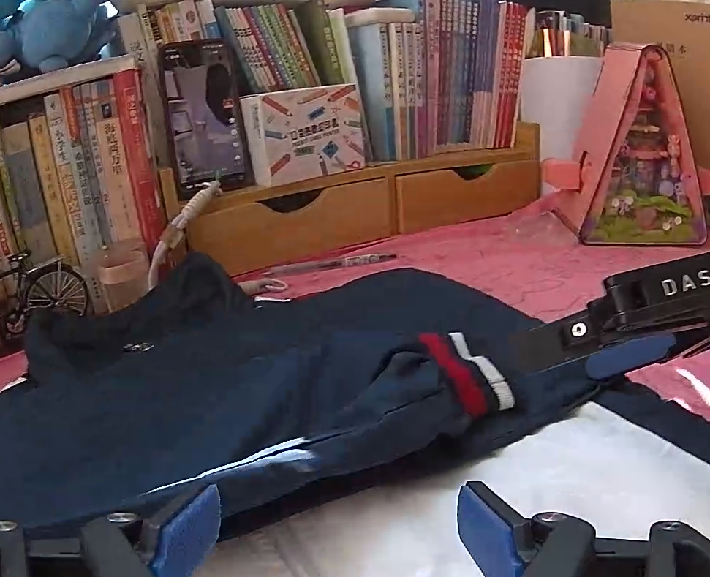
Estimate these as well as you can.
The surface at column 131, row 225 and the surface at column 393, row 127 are 31.0 centimeters apart.
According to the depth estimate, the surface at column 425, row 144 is 64.8 centimeters from the camera.
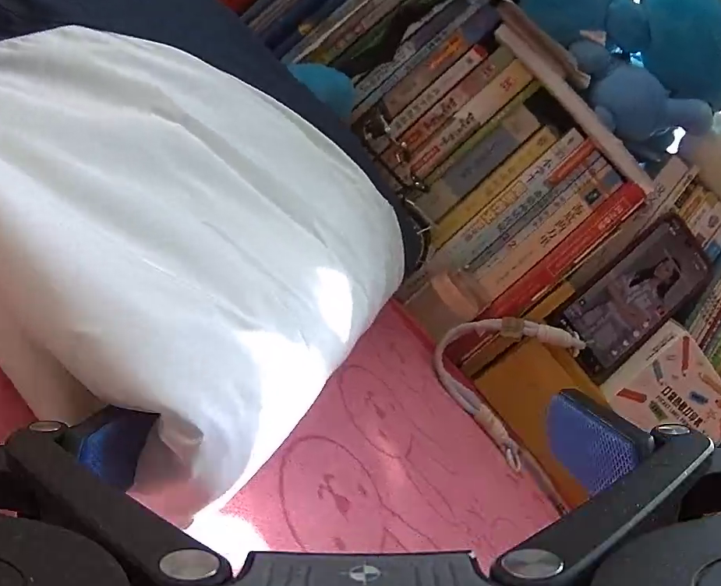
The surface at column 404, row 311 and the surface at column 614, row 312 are 19.4 centimeters apart.
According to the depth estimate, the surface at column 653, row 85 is 46.2 centimeters from the camera.
